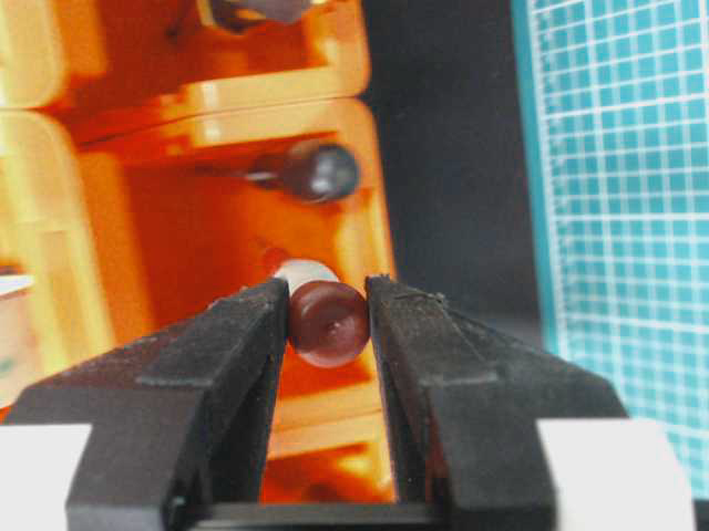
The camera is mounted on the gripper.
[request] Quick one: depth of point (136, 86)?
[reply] Approximately 35 cm
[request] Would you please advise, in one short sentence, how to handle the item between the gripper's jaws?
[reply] Please keep a gentle, steady grip on it, as its rounded surface could slip out.
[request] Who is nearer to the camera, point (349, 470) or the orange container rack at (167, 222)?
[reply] Point (349, 470)
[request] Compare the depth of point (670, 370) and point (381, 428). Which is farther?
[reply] Point (670, 370)
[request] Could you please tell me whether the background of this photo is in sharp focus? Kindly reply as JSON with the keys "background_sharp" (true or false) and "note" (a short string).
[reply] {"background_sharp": false, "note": "The background looks soft and blurry."}
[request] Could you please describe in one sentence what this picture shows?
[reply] A gripper with dark jaws has a small, round, reddish-brown object between its tips, above an orange compartmented container, with a dark surface and a teal area with a white grid to the right.
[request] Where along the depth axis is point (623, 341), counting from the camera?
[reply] Approximately 33 cm
